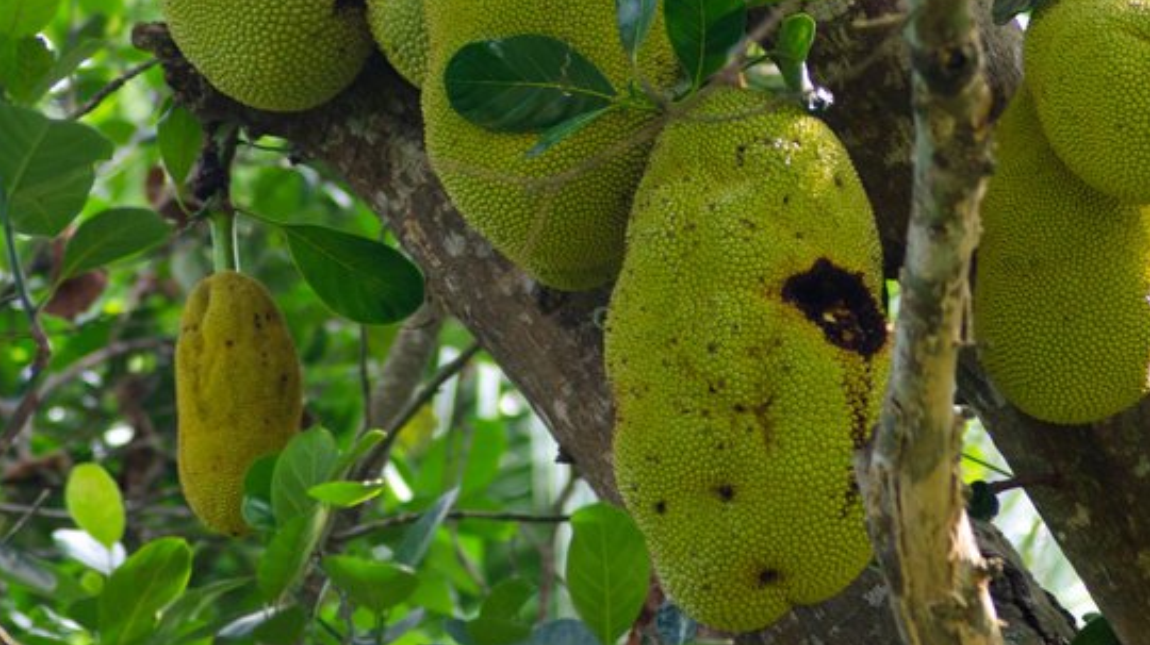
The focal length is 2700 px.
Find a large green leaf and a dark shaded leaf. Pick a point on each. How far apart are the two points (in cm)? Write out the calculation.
Large green leaf: at (524, 84), depth ≈ 188.8 cm
Dark shaded leaf: at (356, 273), depth ≈ 235.0 cm
Gap in the image plane ≈ 23.0 cm
Depth gap = 235.0 - 188.8 = 46.2 cm
Total distance = √(gap in the image plane² + depth gap²) = √(23.0² + 46.2²) = 51.6 cm
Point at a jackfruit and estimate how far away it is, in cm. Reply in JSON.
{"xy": [746, 360], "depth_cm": 175.3}
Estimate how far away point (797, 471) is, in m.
1.725
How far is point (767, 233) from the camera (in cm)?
180.1
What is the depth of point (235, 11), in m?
2.161
